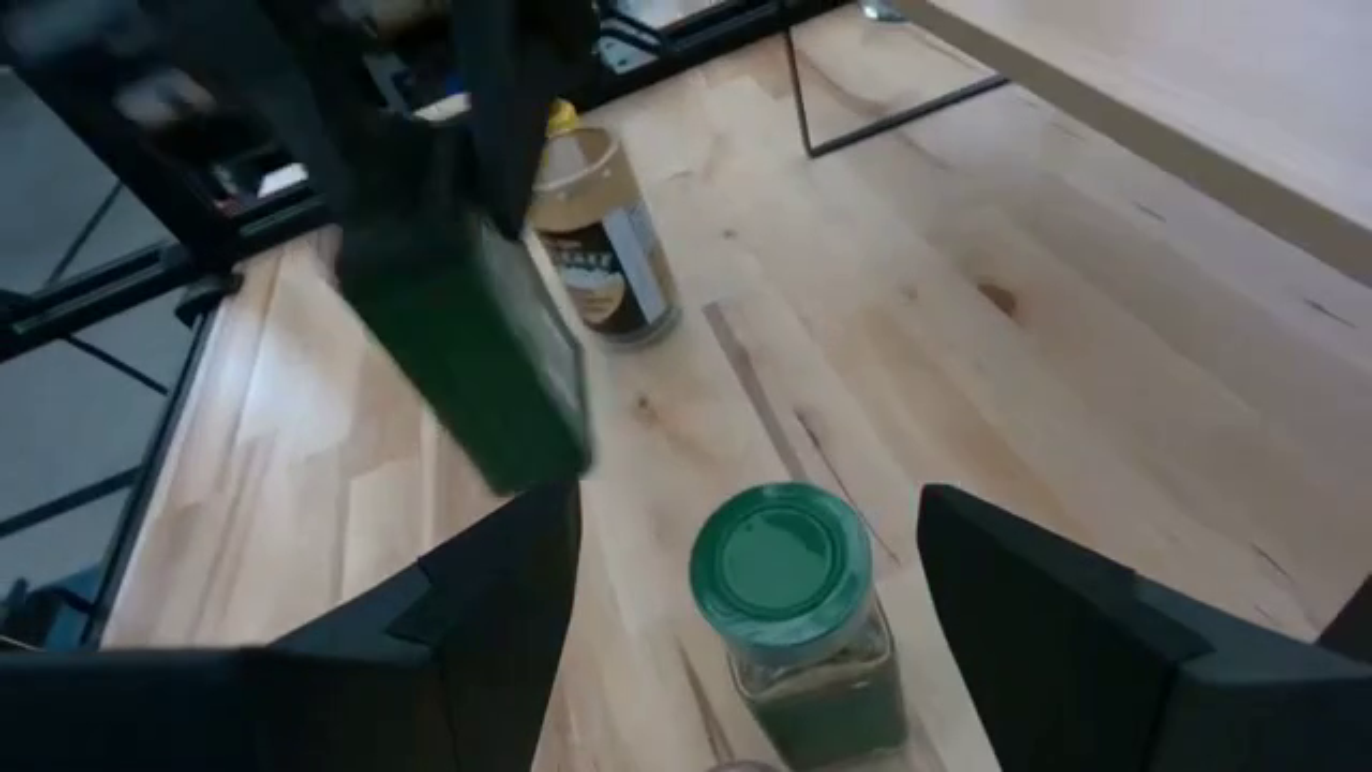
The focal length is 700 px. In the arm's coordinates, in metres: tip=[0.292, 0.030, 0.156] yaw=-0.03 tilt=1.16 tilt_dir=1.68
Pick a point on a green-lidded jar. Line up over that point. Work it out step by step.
Green-lidded jar: pixel (794, 612)
Where the gripper would land: (836, 689)
Gap right in the picture ≈ -0.005 m
Gap up in the picture ≈ 0.012 m
Picture right, in the arm's axes = (cos(yaw), sin(yaw)) = (cos(-0.03), sin(-0.03)) = (1.000, -0.030)
Picture up, in the arm's axes = (-sin(yaw), cos(yaw)) = (0.030, 1.000)
Move = gap right · picture right + gap up · picture up = -0.005 · (1.000, -0.030) + 0.012 · (0.030, 1.000) = (-0.005, 0.012) m
Target = tip + move = (0.292, 0.030) + (-0.005, 0.012) = (0.287, 0.042) m
Distance to move = √((-0.005)² + 0.012²) = 0.013 m
Already lined up (within 0.02 m)? 0.013 < 0.02, so yes
